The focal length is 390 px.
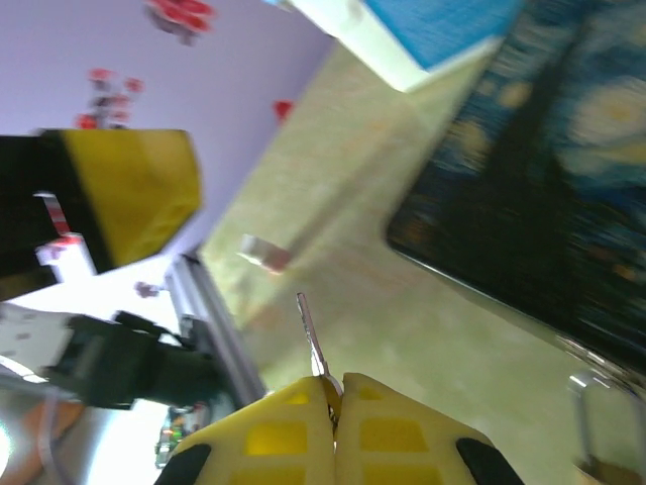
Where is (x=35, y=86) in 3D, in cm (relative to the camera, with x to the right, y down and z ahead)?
(-40.9, -22.1, 54.8)

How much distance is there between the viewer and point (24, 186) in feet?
0.495

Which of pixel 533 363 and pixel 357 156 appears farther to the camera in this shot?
pixel 357 156

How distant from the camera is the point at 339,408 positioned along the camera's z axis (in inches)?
2.92

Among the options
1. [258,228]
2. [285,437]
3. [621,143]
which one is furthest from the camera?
[258,228]

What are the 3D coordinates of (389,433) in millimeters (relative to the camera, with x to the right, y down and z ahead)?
(12, 35, 71)

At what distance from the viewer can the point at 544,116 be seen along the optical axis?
18.1cm

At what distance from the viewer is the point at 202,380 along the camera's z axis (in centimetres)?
42.0

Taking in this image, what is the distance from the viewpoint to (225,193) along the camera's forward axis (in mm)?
717

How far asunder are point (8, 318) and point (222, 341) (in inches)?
8.03

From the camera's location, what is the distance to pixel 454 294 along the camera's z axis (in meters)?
0.273

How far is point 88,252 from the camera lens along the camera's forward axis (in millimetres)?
159

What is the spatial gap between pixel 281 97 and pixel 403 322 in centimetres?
54.0

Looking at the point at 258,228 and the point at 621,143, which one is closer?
the point at 621,143

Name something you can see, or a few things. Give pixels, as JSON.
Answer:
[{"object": "key", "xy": [311, 333]}]

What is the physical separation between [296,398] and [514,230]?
127 millimetres

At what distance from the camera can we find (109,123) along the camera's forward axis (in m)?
0.601

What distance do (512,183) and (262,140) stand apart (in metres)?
0.597
